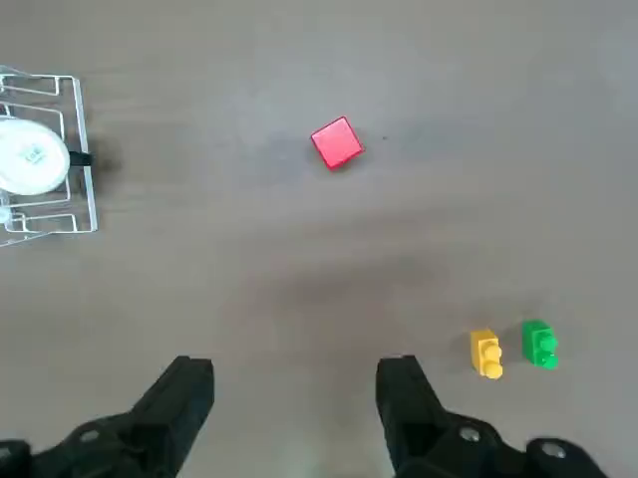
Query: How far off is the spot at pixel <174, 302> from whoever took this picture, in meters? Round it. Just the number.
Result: 0.63
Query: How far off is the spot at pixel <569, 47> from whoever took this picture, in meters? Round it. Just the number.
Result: 0.55
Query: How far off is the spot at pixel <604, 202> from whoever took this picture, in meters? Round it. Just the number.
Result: 0.60
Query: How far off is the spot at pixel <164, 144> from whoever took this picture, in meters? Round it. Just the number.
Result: 0.58
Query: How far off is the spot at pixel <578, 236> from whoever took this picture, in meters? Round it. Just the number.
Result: 0.61
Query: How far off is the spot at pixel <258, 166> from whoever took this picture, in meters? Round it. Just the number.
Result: 0.58
